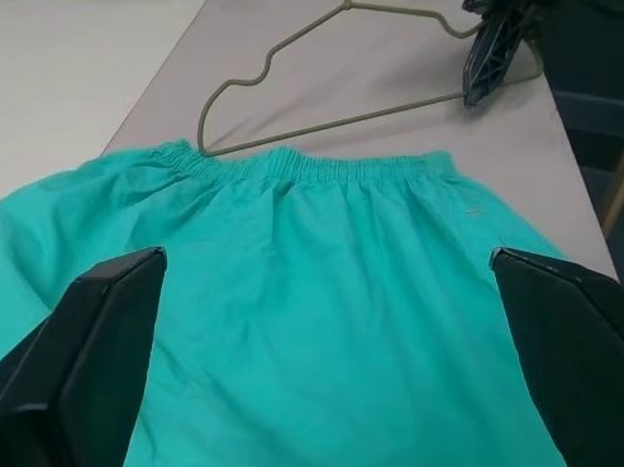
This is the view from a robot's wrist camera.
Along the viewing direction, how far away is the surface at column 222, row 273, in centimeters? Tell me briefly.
Roughly 30.4 cm from the viewpoint.
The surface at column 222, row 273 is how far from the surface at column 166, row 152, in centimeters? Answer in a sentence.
They're about 13.6 cm apart.
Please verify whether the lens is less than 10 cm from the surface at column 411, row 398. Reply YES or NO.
NO
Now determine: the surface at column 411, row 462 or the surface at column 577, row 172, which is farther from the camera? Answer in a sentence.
The more distant is the surface at column 577, row 172.
